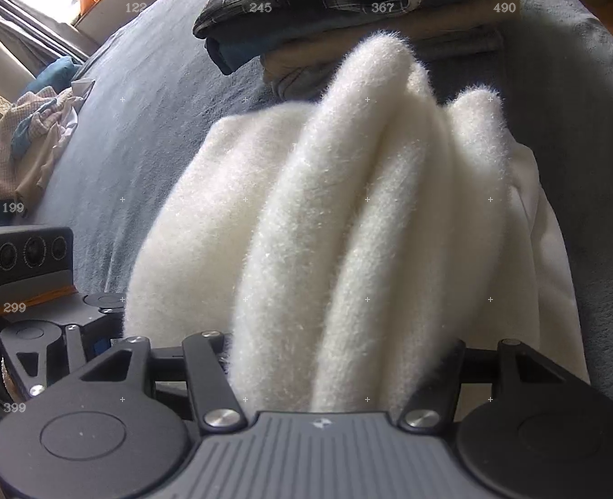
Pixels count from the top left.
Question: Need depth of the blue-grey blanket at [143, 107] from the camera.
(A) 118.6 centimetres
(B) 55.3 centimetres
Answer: (B)

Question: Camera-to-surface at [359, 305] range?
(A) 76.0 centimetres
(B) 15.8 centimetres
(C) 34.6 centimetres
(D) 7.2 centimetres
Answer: (D)

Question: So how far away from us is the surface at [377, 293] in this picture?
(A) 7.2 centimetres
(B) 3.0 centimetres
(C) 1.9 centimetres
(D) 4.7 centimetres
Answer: (A)

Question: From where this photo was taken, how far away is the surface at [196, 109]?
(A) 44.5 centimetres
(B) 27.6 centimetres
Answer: (A)

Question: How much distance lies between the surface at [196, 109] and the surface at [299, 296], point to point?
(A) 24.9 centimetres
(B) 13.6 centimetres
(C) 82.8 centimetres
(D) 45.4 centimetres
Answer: (D)

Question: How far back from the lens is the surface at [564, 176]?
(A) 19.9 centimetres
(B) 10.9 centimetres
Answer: (A)

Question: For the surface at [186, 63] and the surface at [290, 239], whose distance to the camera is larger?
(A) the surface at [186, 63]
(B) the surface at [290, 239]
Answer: (A)

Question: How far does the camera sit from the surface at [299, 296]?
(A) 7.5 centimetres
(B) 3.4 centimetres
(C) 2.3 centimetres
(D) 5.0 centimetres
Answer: (A)

